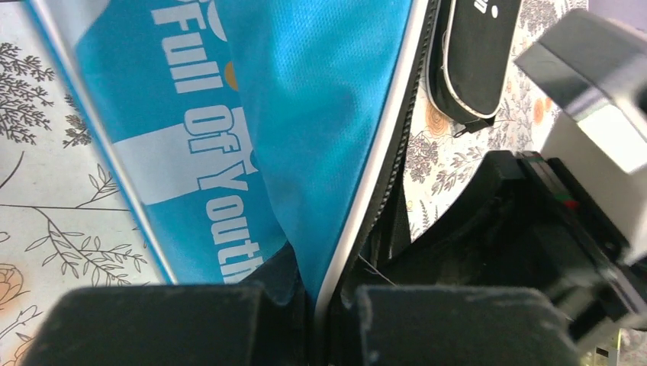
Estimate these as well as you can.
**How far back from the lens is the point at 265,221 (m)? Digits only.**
0.174

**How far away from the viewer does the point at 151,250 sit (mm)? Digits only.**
164

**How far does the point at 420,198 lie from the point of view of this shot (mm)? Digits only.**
308

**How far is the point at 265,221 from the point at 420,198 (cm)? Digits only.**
18.1

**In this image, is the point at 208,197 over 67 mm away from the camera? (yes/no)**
Yes.

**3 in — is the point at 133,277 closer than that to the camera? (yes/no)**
No.

